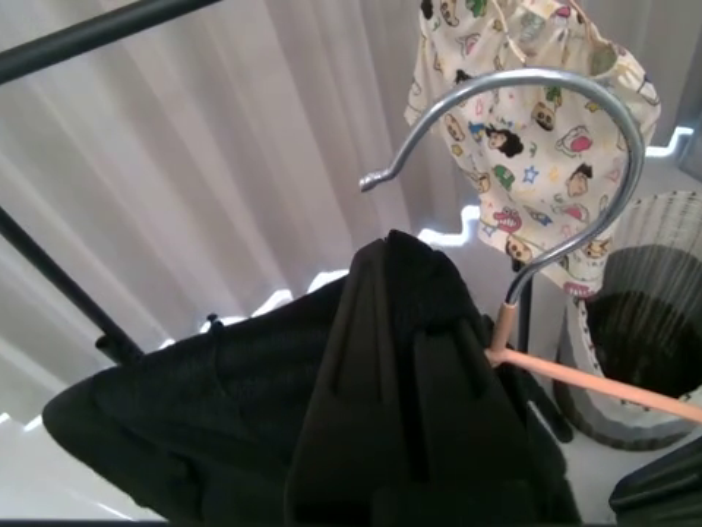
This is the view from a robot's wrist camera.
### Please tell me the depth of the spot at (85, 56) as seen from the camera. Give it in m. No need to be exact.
approximately 0.93 metres

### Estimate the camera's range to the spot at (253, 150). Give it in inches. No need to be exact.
approximately 48 inches

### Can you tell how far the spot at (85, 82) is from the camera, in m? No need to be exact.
approximately 0.97 metres

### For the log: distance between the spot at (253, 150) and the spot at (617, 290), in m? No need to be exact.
approximately 0.98 metres

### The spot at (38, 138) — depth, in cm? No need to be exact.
approximately 100 centimetres

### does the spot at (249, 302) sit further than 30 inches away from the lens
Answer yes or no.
yes

